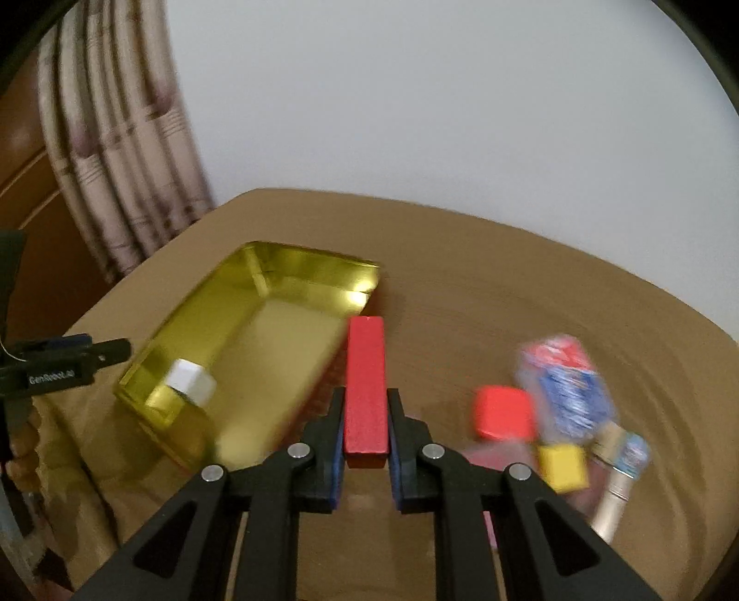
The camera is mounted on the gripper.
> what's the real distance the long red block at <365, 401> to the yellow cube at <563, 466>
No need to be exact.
Approx. 15 cm
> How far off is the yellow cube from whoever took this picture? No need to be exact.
Approx. 13 cm
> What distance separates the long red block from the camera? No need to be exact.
Approx. 10 cm
